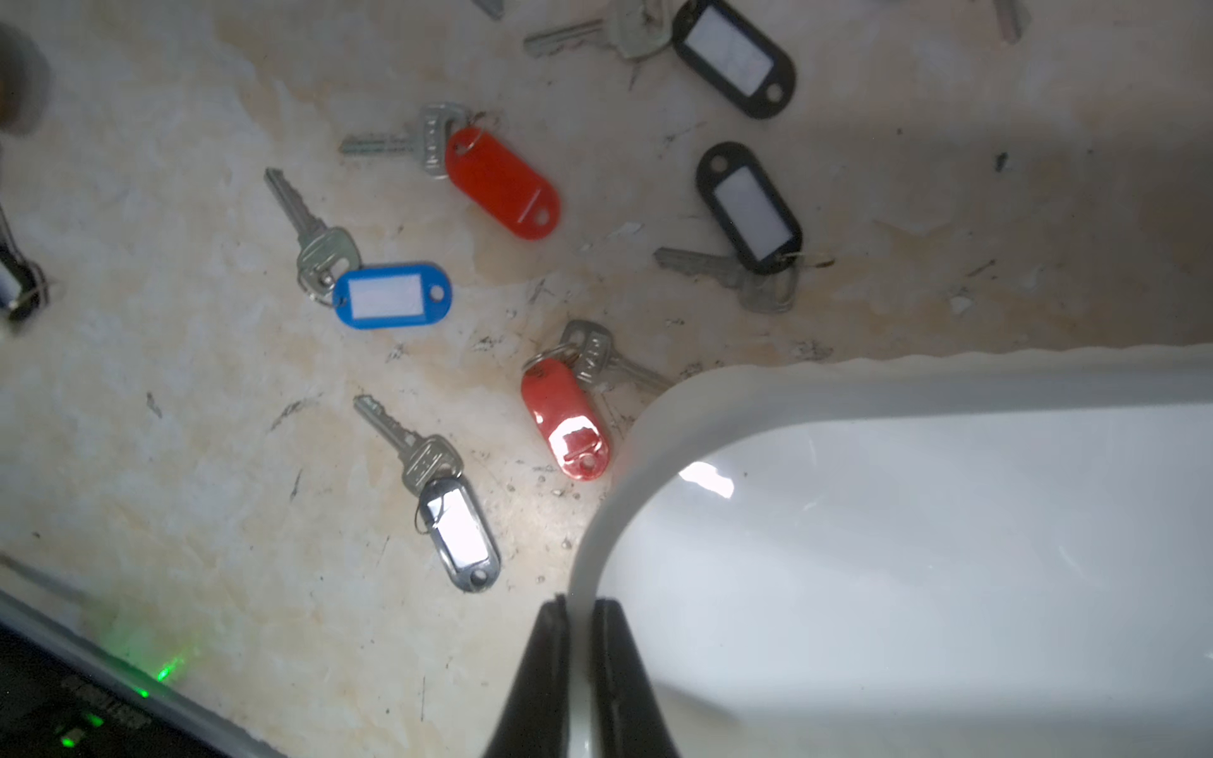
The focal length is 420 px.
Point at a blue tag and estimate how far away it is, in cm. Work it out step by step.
Position in the image: (389, 295)
Endpoints: (333, 300), (451, 292)
Size in pixels = sqrt((451 - 333)**2 + (300 - 292)**2) = 118 px
Real size ~ 4.9 cm
Distance from the camera = focal length * real size / size in pixels = 420 * 4.9 / 118 = 17.4 cm
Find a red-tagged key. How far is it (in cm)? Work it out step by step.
Position in the image: (486, 169)
Endpoints: (450, 141), (554, 227)
Size in pixels = sqrt((554 - 450)**2 + (227 - 141)**2) = 135 px
Real size ~ 5.0 cm
Distance from the camera = focal length * real size / size in pixels = 420 * 5.0 / 135 = 15.6 cm
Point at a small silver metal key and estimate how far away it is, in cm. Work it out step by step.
Position in the image: (633, 27)
Endpoints: (550, 29), (671, 29)
Size in pixels = 671 - 550 = 121 px
Real size ~ 4.4 cm
Distance from the camera = focal length * real size / size in pixels = 420 * 4.4 / 121 = 15.3 cm
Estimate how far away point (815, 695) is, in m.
0.156
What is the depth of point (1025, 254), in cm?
14.9
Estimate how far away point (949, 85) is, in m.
0.146
